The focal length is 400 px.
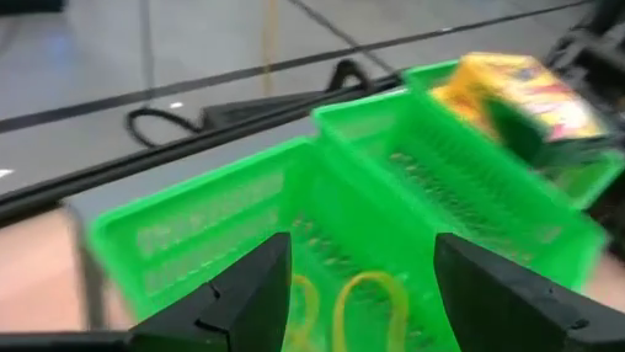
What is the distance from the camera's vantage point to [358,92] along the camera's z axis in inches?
25.09

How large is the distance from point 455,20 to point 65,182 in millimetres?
4158

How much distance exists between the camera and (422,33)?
3377 millimetres

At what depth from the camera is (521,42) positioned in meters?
3.975

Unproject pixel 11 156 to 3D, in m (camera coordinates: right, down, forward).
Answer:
(-1.029, -0.065, 1.391)

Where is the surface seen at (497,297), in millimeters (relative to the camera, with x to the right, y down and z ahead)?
(35, 23, 74)

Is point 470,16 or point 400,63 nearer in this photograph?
point 400,63

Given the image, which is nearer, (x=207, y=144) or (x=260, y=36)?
(x=207, y=144)

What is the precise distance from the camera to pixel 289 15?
2893mm

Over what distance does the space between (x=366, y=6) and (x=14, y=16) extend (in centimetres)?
253.9

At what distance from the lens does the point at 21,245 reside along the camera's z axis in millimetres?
348

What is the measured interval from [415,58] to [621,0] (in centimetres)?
220.0

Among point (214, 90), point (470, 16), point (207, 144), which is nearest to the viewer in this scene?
point (207, 144)

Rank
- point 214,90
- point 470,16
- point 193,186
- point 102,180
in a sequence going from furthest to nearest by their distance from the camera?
point 470,16 → point 214,90 → point 102,180 → point 193,186

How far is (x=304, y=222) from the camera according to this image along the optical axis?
0.226 metres

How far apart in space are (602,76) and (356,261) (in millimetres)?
984

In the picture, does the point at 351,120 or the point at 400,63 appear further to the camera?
the point at 400,63

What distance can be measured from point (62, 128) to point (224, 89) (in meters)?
0.752

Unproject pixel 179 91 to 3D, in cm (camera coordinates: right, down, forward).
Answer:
(-63.2, -39.9, 191.2)

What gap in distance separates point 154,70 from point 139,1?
2.470 feet

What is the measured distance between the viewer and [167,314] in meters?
0.063

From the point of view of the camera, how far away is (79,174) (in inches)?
15.59

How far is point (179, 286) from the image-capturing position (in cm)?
18.1
